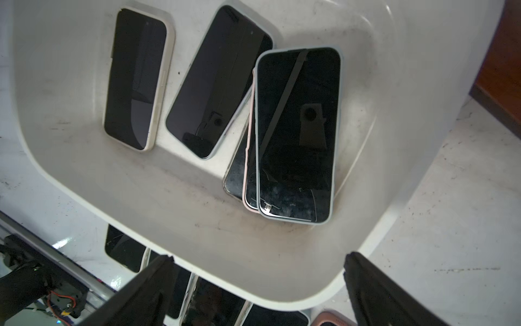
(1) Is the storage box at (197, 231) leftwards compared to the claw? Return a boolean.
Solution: True
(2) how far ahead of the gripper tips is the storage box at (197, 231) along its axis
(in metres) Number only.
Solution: 0.083
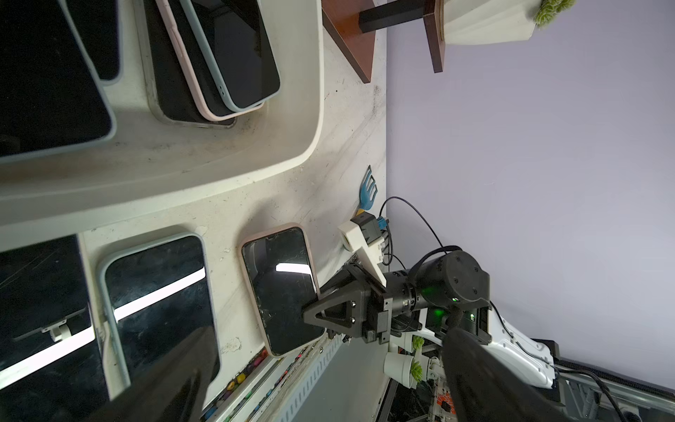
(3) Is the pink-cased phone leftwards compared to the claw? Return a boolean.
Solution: True
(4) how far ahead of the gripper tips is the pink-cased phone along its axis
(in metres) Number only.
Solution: 0.148
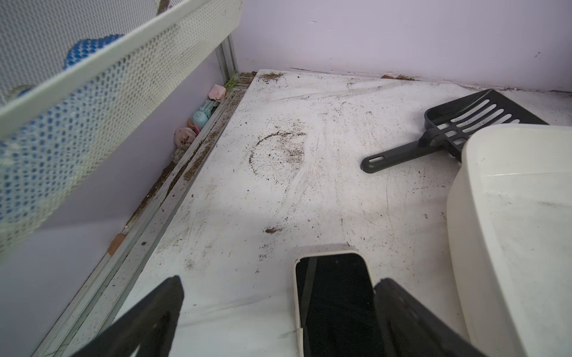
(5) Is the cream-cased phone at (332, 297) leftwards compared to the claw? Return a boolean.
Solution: False
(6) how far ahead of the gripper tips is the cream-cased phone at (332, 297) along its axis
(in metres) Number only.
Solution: 0.055
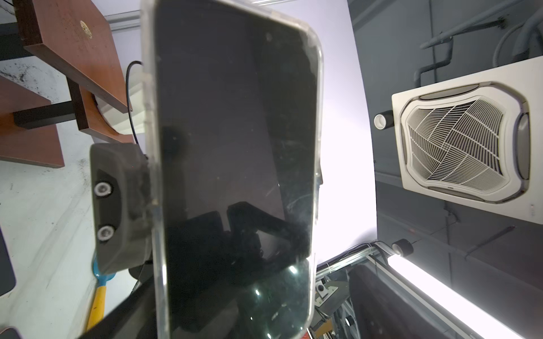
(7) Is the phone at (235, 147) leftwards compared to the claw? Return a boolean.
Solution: True
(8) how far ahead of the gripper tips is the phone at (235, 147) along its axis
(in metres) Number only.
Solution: 0.010
